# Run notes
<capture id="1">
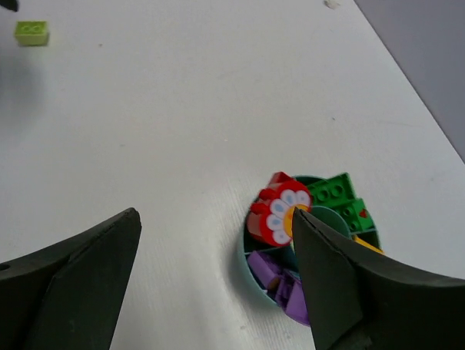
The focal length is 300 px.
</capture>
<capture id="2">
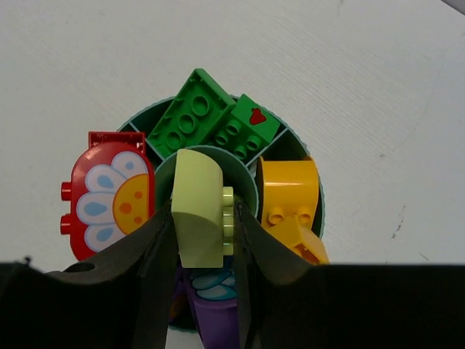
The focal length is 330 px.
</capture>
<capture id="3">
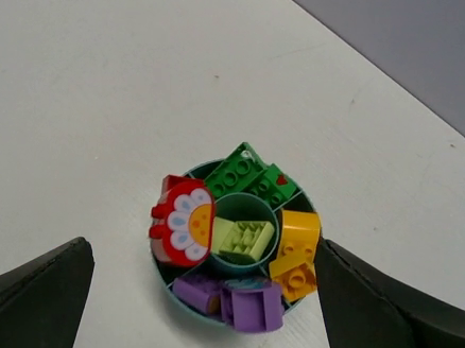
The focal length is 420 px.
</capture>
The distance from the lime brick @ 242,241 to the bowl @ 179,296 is 2.7 in.
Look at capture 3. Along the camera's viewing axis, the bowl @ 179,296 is 12.8 in out.
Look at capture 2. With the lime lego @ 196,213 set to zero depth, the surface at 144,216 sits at 1.2 in.
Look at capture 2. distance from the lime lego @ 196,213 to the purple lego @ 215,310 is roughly 2.3 in
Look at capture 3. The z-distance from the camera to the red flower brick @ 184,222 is 12.0 in.
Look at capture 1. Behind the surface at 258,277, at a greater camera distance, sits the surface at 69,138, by 5.9 in.
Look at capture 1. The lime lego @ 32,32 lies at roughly 19.3 in from the camera.
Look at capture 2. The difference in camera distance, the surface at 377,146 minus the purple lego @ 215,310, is 6.1 in.
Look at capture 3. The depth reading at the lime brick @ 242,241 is 13.6 in.
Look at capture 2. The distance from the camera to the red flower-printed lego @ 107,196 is 6.0 in.
